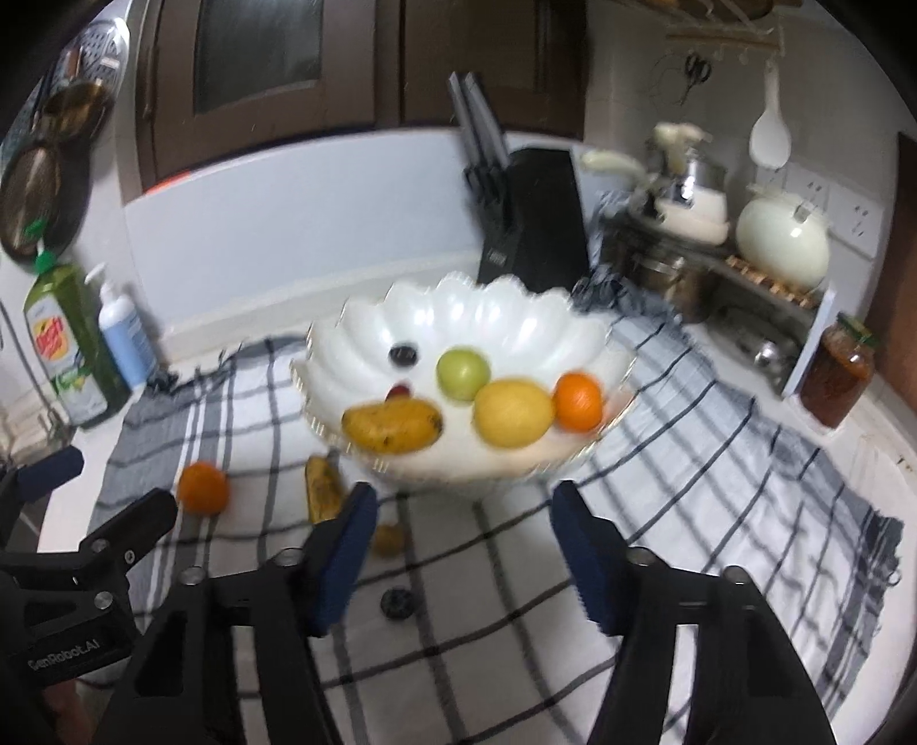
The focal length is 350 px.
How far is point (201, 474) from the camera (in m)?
0.212
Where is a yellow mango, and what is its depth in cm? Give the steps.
Location: (393, 426)
Opposite edges: (386, 400), (399, 455)
Span in pixels = sqrt((399 - 386)^2 + (455 - 400)^2) = 57 px
Physical span ≈ 4.2 cm
Distance from the camera = focal length * physical span / span in pixels = 350 * 4.2 / 57 = 25.8 cm
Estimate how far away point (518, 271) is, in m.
0.444
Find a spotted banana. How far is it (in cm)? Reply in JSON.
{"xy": [322, 487], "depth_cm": 22.5}
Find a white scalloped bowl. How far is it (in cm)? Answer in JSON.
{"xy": [505, 320], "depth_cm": 38.6}
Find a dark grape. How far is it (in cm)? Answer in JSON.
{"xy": [397, 603], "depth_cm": 17.6}
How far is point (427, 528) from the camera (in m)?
0.231
